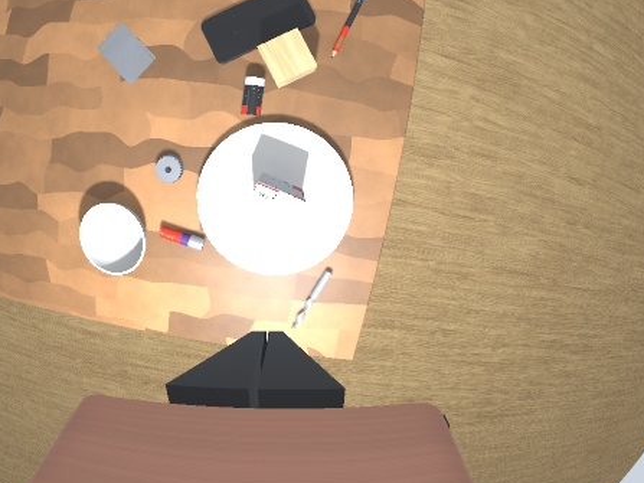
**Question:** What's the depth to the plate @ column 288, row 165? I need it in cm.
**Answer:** It's 49.2 cm away.

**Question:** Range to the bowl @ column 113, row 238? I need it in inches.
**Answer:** It's about 19.7 in away.

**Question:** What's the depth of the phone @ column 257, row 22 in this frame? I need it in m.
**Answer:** The camera is 0.424 m from the phone @ column 257, row 22.

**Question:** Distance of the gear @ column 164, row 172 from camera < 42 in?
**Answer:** yes

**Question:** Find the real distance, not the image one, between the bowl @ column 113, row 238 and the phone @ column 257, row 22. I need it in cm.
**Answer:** Roughly 37.9 cm in a straight line.

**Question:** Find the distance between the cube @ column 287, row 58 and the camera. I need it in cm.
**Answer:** 40.3 cm.

